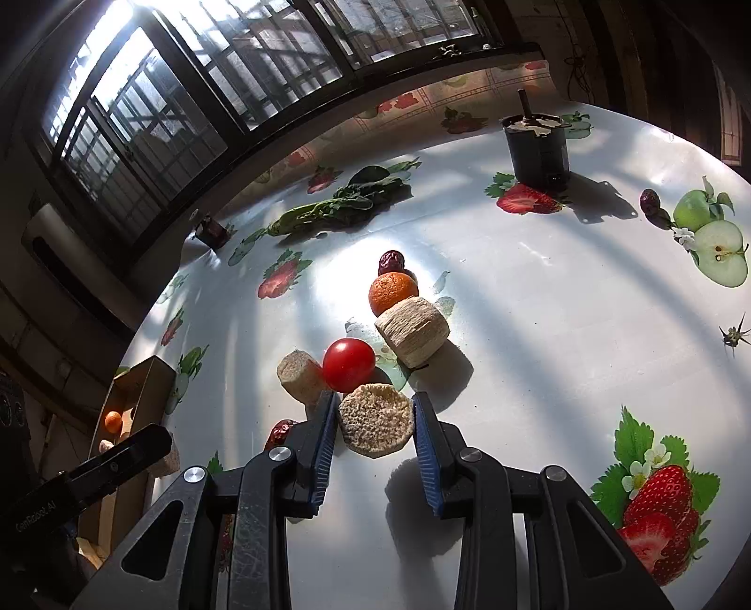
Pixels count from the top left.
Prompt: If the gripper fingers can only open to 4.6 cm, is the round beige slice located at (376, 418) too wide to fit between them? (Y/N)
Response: N

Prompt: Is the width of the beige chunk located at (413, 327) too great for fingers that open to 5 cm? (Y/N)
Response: N

